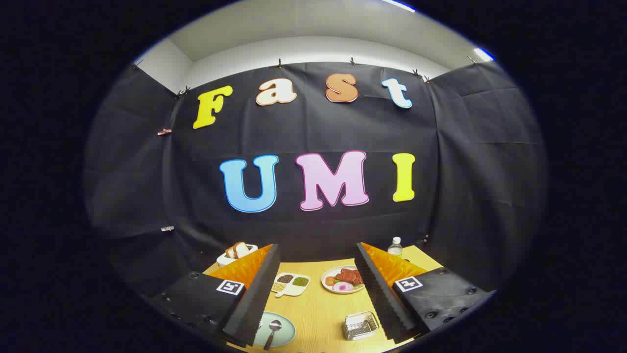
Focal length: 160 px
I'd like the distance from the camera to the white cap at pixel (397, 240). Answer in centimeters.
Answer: 53
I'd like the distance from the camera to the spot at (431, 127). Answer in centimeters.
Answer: 84
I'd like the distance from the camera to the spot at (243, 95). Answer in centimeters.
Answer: 74
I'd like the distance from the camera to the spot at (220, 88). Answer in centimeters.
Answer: 72
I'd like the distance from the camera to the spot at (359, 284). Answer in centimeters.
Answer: 48
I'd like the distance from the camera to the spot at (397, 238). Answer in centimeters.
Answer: 54
